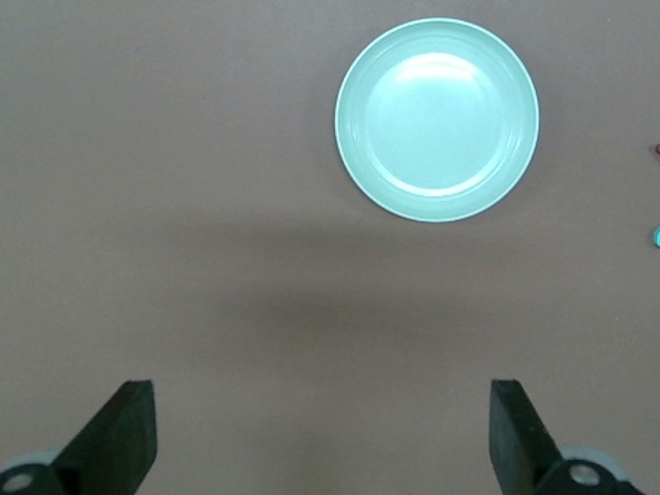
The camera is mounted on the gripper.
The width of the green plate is 0.20 m.
